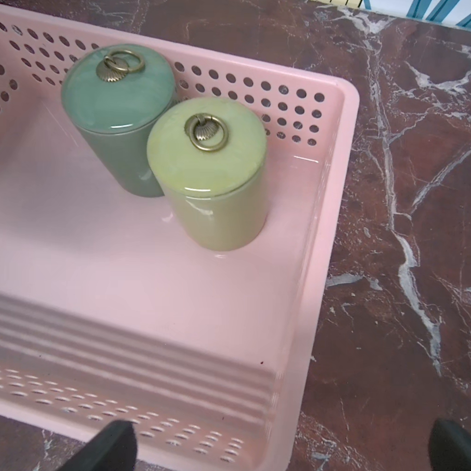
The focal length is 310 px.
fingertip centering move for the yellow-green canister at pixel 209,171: left by 4.6 centimeters, up by 4.5 centimeters
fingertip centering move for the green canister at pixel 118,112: left by 11.4 centimeters, up by 7.5 centimeters
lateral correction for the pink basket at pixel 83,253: left
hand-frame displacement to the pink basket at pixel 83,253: left by 17.1 centimeters, down by 2.9 centimeters, forward by 17.8 centimeters
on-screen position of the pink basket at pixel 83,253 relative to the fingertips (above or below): above
